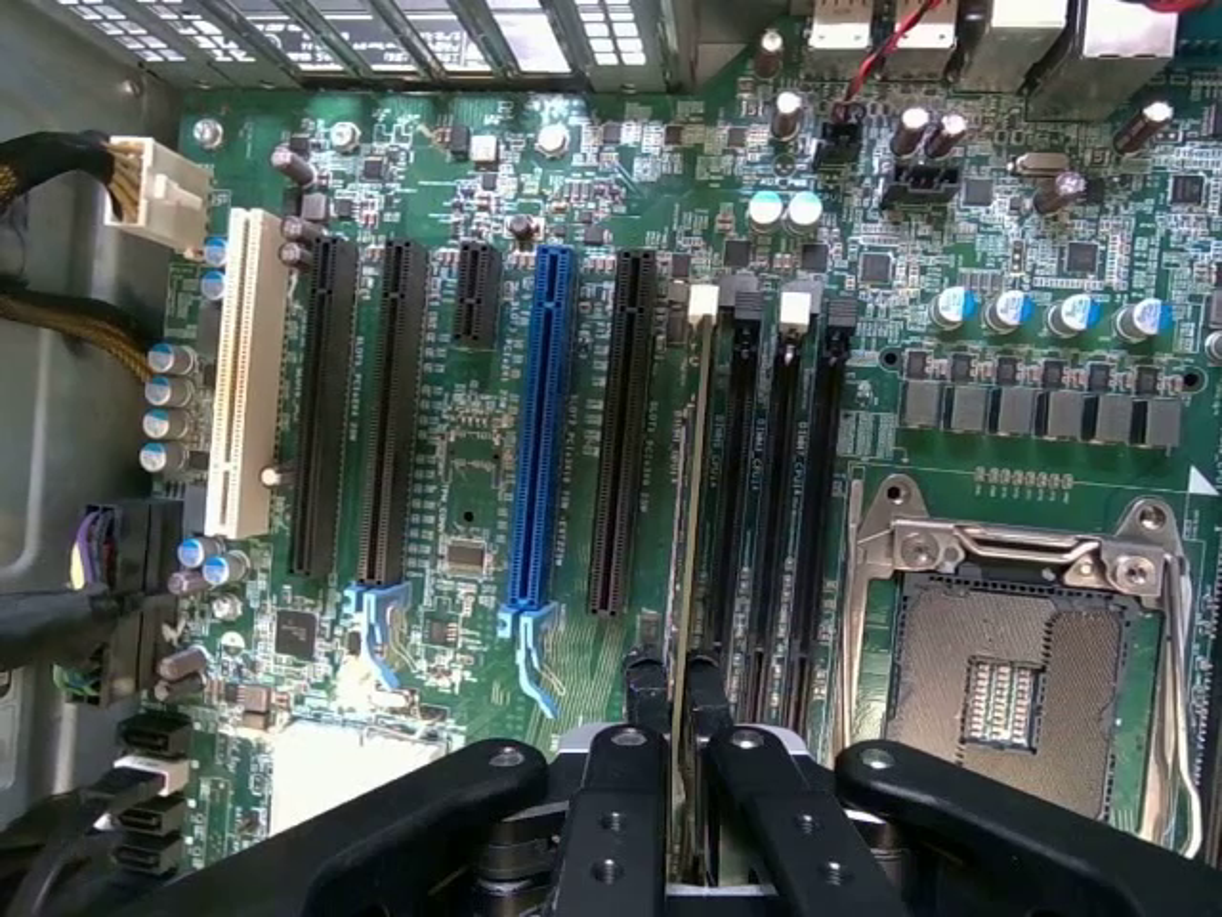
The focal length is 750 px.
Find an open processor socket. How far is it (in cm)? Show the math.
Position in the image: (1012, 669)
Edges: (840, 644), (1184, 675)
Size in the image = sqrt((1184 - 840)^2 + (675 - 644)^2) = 345 px
Actual size: about 7.5 cm
Distance from the camera = focal length * actual size / size in the image = 750 * 7.5 / 345 = 16.3 cm
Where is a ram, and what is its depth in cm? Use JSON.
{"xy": [697, 476], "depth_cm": 17.7}
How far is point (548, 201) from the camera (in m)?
0.194
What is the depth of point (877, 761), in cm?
10.3
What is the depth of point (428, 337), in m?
0.199
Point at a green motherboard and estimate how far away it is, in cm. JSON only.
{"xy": [459, 476], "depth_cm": 19.8}
